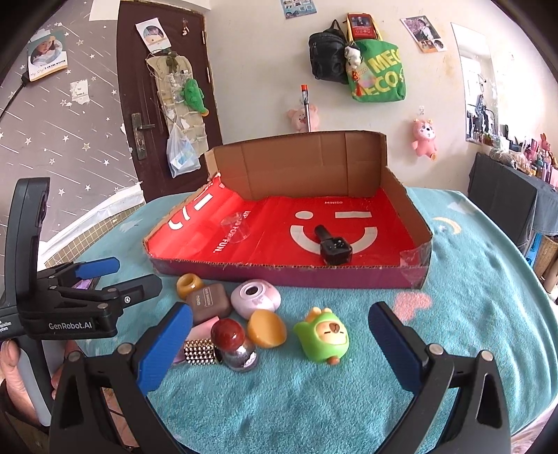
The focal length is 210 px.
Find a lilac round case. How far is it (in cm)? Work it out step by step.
Location: (256, 295)
Edge pixels: (232, 305), (278, 290)
Size in pixels = √((278 − 232)² + (305 − 290)²) = 48 px
Physical size ≈ 4.9 cm
Depth = focal length × physical size ÷ size in pixels = 210 × 4.9 ÷ 48 = 21.4 cm
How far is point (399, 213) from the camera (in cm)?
27.2
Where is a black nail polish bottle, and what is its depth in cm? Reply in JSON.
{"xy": [333, 246], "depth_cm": 25.6}
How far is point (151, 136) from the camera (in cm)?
89.9
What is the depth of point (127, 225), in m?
0.509
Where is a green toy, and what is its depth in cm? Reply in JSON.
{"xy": [324, 337], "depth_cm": 14.8}
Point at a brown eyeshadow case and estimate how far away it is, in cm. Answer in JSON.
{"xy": [209, 302], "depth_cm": 21.3}
